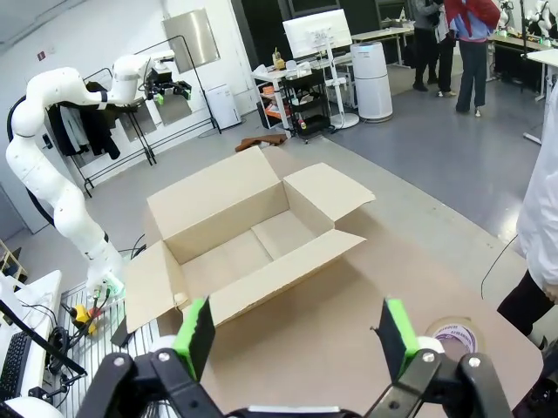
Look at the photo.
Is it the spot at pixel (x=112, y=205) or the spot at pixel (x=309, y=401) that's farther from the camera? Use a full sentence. Of the spot at pixel (x=112, y=205) and the spot at pixel (x=309, y=401), the one sitting further away is the spot at pixel (x=112, y=205).
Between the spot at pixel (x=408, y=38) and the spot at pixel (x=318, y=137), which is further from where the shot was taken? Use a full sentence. From the camera's viewpoint, the farther of the spot at pixel (x=318, y=137) and the spot at pixel (x=408, y=38) is the spot at pixel (x=408, y=38).
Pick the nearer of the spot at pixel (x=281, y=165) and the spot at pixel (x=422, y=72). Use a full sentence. Comparing the spot at pixel (x=281, y=165) and the spot at pixel (x=422, y=72), the smaller distance from the camera belongs to the spot at pixel (x=281, y=165).
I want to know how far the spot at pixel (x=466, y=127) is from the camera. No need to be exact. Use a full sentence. Along the camera's viewing axis, the spot at pixel (x=466, y=127) is 2.8 m out.
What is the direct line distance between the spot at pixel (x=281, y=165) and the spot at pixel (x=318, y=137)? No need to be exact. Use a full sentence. Going straight from the spot at pixel (x=281, y=165) to the spot at pixel (x=318, y=137) covers 2.3 m.
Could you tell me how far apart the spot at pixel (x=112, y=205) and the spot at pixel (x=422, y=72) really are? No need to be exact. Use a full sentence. Measured point to point, the spot at pixel (x=112, y=205) and the spot at pixel (x=422, y=72) are 4.5 m apart.
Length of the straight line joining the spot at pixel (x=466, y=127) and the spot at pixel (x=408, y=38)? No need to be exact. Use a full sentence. The distance of the spot at pixel (x=466, y=127) from the spot at pixel (x=408, y=38) is about 2.8 m.
